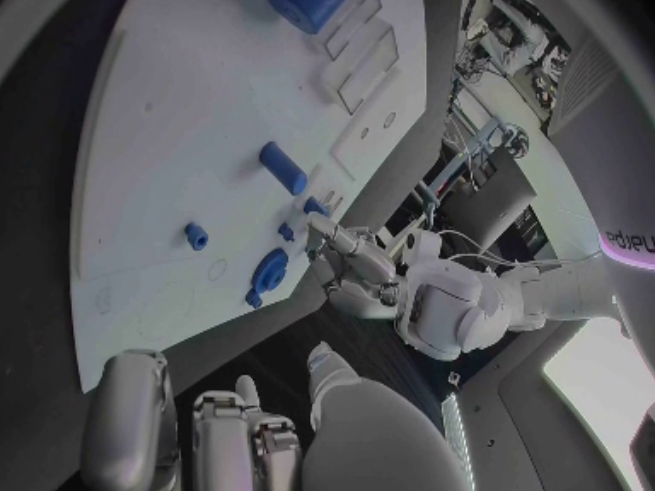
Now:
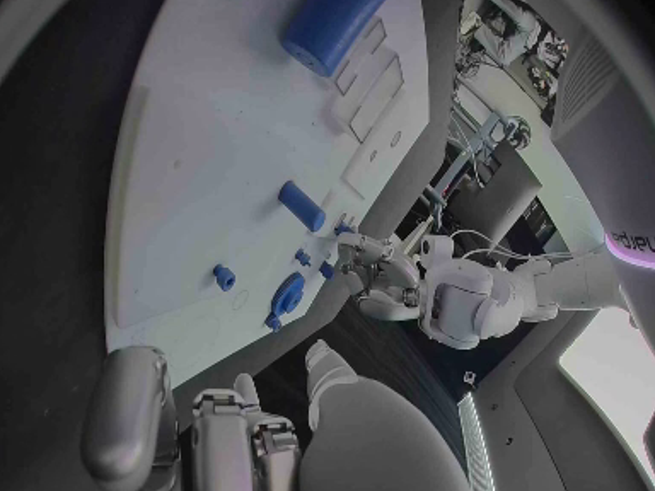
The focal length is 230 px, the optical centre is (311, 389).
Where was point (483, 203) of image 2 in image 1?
[476, 207]
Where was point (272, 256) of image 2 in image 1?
[251, 223]
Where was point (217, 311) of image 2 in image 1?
[192, 278]
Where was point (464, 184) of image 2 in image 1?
[459, 186]
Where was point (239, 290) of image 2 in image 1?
[216, 259]
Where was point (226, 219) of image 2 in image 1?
[200, 173]
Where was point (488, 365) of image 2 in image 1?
[473, 369]
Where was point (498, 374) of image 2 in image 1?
[483, 377]
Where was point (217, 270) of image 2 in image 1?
[189, 228]
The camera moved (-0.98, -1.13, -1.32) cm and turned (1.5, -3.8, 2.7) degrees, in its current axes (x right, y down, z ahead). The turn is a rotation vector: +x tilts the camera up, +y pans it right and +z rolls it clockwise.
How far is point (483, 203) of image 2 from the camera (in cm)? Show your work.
In image 1: (476, 207)
Lens distortion: too large to triangulate
Estimated depth ≈ 100.6 cm
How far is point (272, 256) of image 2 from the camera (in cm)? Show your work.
In image 1: (251, 223)
Lens distortion: too large to triangulate
Estimated depth ≈ 21.5 cm
